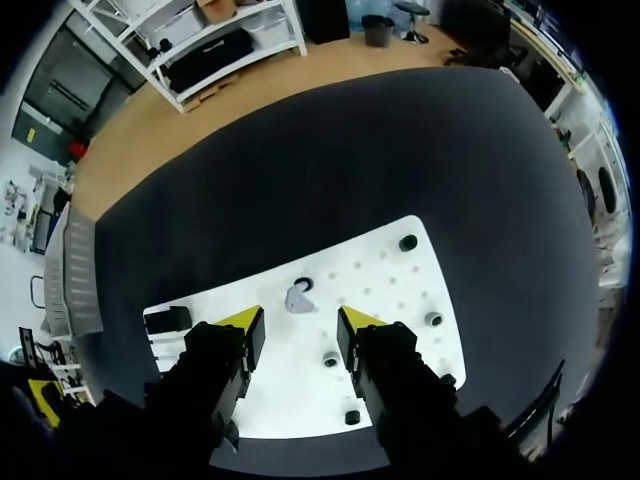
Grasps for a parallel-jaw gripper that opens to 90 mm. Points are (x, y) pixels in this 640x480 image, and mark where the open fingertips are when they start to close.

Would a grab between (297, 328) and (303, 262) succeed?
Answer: Yes

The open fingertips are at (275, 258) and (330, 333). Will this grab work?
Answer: Yes

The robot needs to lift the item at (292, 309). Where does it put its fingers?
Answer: [[277, 299], [326, 292]]

